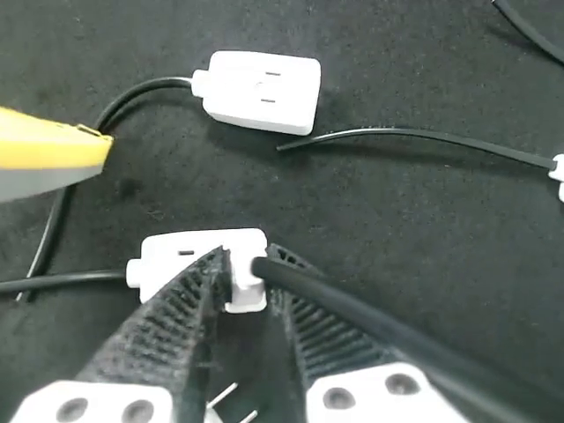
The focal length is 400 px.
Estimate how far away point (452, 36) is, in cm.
20.7
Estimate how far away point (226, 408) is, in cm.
15.7
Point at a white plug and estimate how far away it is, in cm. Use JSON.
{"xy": [265, 92], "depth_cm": 17.0}
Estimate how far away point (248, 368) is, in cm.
16.1
